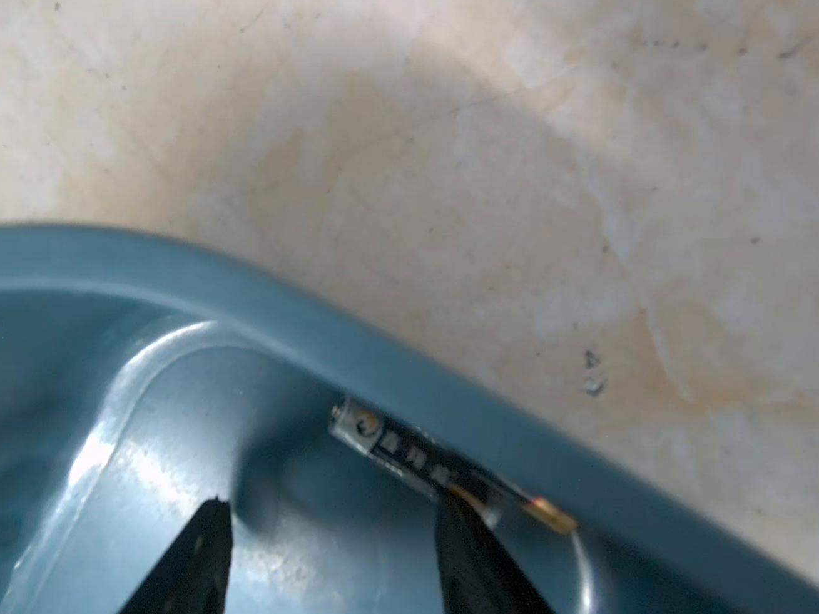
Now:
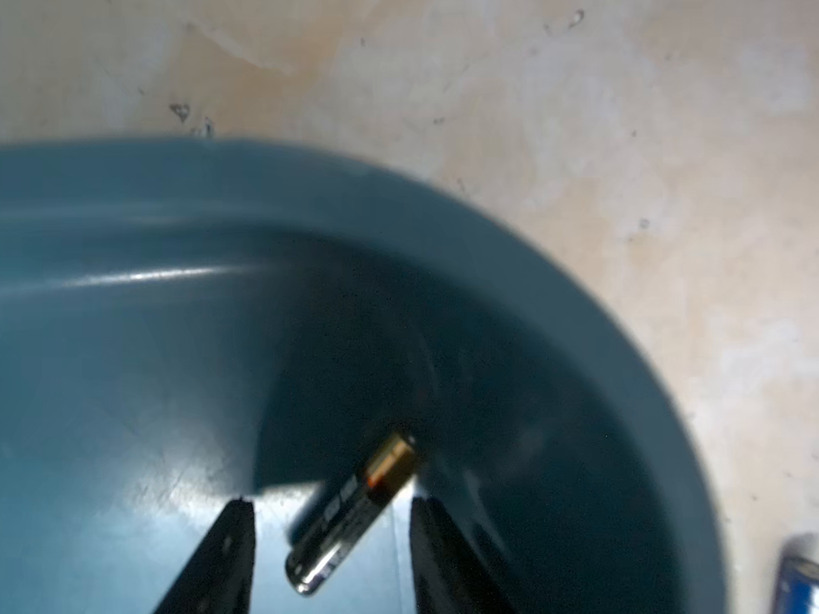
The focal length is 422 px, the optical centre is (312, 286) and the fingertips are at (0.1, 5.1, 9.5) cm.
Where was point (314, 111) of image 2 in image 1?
[681, 435]
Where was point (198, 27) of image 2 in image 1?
[648, 317]
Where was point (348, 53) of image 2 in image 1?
[733, 415]
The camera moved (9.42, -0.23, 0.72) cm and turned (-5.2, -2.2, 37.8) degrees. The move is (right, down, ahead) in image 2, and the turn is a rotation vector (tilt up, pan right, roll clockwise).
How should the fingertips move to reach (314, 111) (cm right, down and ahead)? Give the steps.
In image 1: (681, 435)
Lens distortion: small
With the camera's turn undone = (681, 435) rotated by (5.2, 2.2, -37.8) degrees = (712, 132)
Shift in x = 712 - 314 = 398 px
Pixels from centre = 712 - 312 = 400 px
Depth = (focal length * move right - pixels from centre * move ahead) / shift = (422 * 9.42 - 400 * 0.72) / 398 = (3975.24 - 288) / 398 = 3687.24 / 398 = 9.3 cm
Right of the camera ~ 0.0 cm
Down from the camera ~ -3.6 cm
Offset = (right, down, depth) - fingertips = (0.0, -3.6, 9.3) - (0.1, 5.1, 9.5) = (-0.1, -8.7, -0.2) cm
Would the fingertips close on that exact spot? no
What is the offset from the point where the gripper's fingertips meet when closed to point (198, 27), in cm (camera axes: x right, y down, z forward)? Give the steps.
In image 1: (648, 317)
Lens distortion: small
With the camera's turn undone = (648, 317) rotated by (5.2, 2.2, -37.8) degrees = (615, 53)
Shift in x = 615 - 198 = 417 px
Pixels from centre = 615 - 312 = 303 px
Depth = (focal length * move right - pixels from centre * move ahead) / shift = (422 * 9.42 - 303 * 0.72) / 417 = (3975.24 - 218.16) / 417 = 3757.08 / 417 = 9.0 cm
Right of the camera ~ -2.5 cm
Down from the camera ~ -5.2 cm
Offset = (right, down, depth) - fingertips = (-2.5, -5.2, 9.0) - (0.1, 5.1, 9.5) = (-2.6, -10.3, -0.5) cm
Would the fingertips close on that exact spot? no
